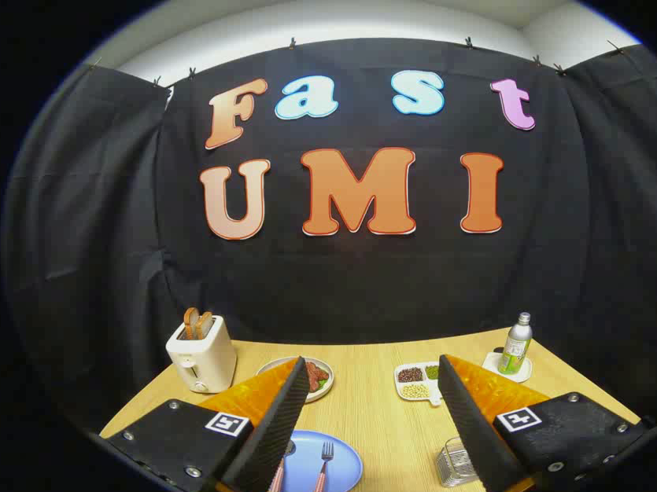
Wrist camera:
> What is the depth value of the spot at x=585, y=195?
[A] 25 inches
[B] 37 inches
A
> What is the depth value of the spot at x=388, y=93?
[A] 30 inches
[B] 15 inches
A
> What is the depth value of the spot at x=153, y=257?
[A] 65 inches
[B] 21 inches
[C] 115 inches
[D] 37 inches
D
